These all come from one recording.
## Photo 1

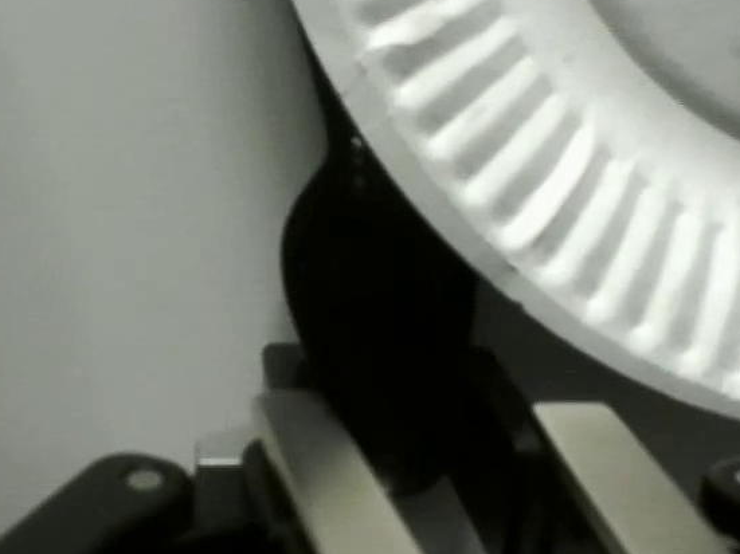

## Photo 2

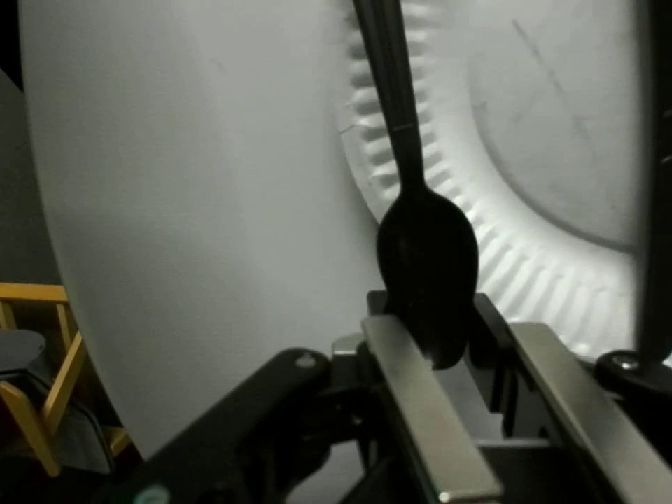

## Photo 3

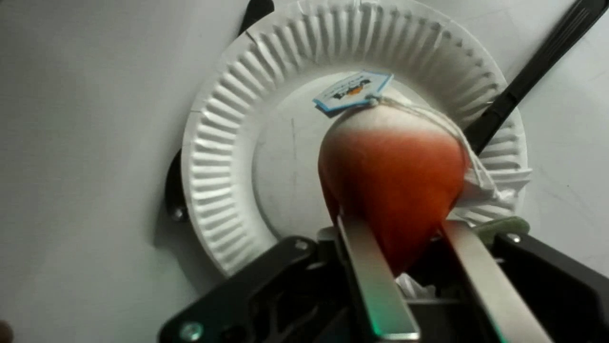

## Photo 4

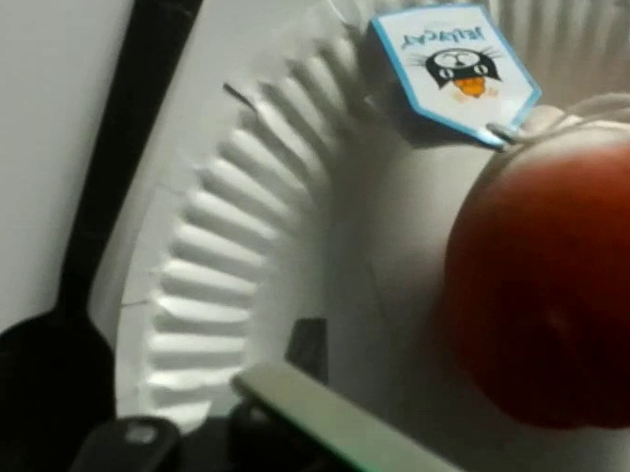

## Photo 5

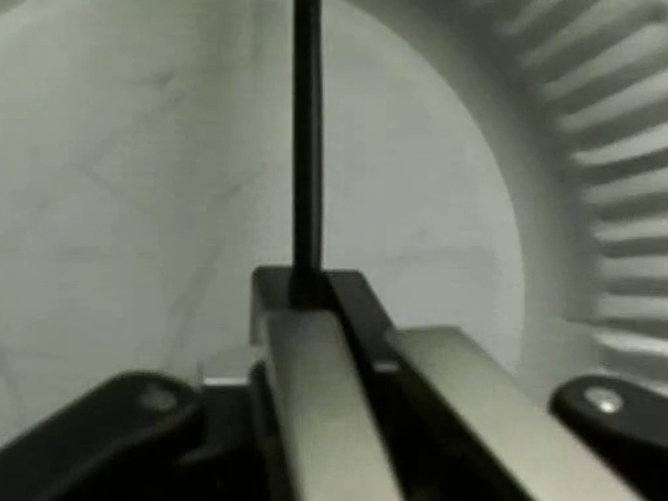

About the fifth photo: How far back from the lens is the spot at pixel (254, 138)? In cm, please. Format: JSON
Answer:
{"result_cm": 20.1}
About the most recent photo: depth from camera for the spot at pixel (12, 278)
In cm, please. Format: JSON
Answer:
{"result_cm": 19.9}
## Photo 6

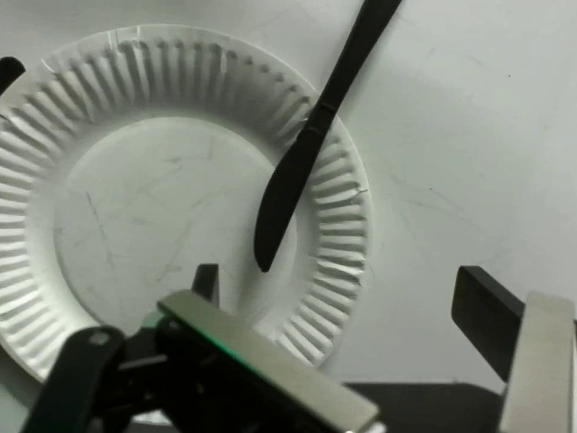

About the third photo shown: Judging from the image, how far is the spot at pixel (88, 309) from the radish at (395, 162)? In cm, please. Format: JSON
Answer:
{"result_cm": 27.2}
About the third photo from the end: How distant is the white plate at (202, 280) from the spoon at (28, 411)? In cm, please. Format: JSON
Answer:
{"result_cm": 5.2}
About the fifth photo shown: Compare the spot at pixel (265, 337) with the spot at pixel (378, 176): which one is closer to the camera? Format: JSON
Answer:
{"result": "spot at pixel (265, 337)"}
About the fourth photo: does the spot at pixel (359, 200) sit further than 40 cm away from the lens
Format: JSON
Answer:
{"result": false}
